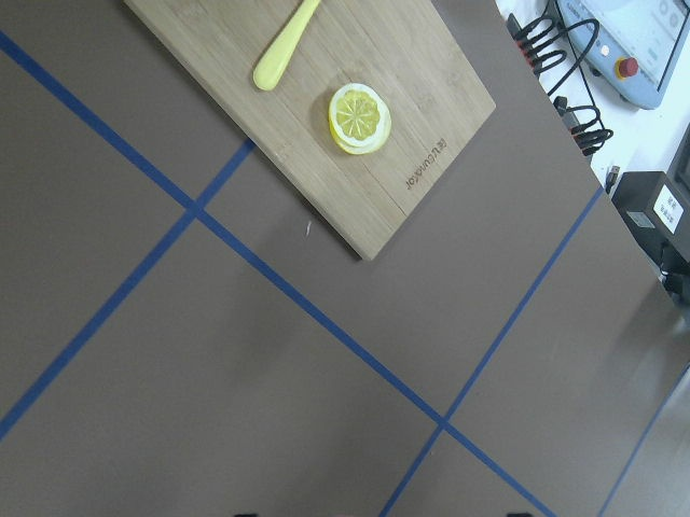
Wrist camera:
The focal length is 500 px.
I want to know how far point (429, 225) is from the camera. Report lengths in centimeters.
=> I'd say 57.0cm.
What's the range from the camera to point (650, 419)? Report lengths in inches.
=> Roughly 33.0in.
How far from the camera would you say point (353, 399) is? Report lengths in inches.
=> About 21.7in from the camera.
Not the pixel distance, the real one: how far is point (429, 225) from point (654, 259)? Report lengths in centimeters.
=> 57.8cm or so.
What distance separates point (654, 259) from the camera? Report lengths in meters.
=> 0.909m, roughly.
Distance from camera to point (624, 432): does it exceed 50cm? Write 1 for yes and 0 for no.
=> 1
